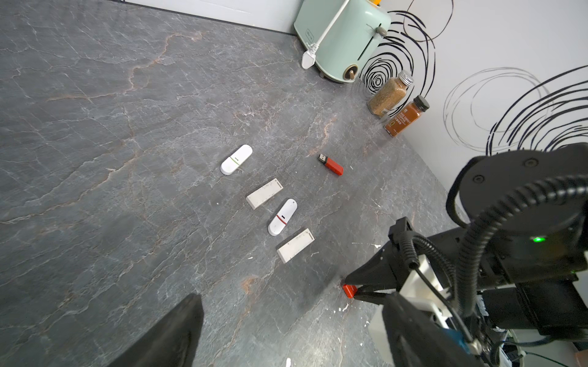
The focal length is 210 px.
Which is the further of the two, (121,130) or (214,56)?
(214,56)

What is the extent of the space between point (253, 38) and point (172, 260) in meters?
0.460

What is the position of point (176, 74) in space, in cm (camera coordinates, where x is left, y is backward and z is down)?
(17.2, -30.6, -15.5)

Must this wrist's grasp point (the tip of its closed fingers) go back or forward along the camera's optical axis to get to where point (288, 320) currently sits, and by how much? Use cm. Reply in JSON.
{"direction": "forward", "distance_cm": 13.1}

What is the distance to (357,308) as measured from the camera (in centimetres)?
27.7

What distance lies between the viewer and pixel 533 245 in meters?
0.137

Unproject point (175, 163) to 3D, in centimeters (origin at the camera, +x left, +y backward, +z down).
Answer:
(13.8, -24.4, -2.5)

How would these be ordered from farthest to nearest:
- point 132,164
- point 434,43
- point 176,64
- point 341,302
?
point 434,43
point 176,64
point 341,302
point 132,164

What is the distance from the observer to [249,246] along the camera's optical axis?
9.57 inches

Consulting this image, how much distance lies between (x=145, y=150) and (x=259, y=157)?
0.465 ft

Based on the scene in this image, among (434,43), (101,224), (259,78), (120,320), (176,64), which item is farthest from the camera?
(434,43)

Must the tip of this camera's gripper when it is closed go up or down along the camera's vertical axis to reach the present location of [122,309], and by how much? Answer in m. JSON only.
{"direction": "down", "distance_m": 0.044}

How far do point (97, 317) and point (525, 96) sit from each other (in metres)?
0.844

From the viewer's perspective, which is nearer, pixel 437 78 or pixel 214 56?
pixel 214 56

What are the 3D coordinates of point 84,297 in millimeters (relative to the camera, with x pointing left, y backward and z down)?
(162, -160, 82)

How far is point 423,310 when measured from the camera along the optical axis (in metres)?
0.162

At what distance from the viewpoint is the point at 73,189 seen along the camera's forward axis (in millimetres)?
187

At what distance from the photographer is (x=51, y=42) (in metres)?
0.236

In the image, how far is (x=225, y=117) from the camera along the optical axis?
31.5cm

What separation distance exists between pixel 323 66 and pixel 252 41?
17.8cm

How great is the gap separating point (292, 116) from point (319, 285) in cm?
28.5

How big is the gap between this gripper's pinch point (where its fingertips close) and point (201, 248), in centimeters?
15.5

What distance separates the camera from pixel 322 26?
49.1 cm

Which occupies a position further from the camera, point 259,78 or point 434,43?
point 434,43

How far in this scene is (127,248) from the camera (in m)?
0.186

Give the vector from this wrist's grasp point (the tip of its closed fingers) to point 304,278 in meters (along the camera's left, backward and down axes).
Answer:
(-0.016, -0.163, 0.059)

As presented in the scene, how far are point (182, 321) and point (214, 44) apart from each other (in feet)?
1.434
